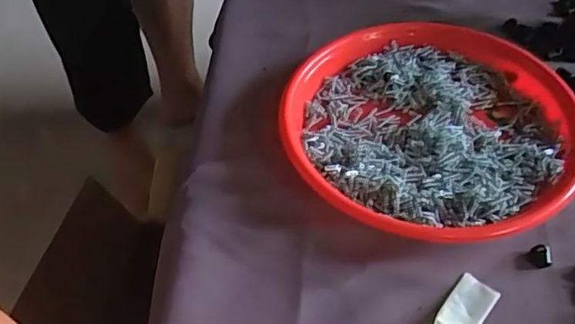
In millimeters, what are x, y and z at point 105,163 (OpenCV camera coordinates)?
(-398, 3, 1221)

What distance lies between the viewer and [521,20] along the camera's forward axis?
55.4 centimetres

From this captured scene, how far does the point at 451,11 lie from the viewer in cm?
57.5

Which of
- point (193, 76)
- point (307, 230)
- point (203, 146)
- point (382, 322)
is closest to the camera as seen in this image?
point (382, 322)

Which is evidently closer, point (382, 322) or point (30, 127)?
point (382, 322)

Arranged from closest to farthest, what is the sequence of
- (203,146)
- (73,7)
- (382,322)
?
1. (382,322)
2. (203,146)
3. (73,7)

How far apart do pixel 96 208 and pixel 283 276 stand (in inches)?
18.20

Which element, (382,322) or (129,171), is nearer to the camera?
(382,322)

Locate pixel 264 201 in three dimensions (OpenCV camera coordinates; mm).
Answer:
(-17, 30, 422)

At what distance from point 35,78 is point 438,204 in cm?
205.0

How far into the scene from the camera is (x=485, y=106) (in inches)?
18.60

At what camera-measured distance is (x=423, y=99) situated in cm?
47.6

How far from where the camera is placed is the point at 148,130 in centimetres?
119.8

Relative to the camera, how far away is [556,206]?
0.379 metres

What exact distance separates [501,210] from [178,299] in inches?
9.10

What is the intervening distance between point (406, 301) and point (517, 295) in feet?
0.244

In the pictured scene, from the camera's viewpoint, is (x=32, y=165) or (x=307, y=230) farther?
(x=32, y=165)

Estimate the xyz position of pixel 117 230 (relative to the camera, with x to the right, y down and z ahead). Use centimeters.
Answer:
(-23.9, 9.6, 78.8)

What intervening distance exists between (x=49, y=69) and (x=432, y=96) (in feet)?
6.383

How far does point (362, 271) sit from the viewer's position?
0.383 meters

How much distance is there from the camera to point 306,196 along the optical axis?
0.420m

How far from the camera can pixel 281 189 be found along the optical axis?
0.427 m

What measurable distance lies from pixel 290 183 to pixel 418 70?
0.541 ft
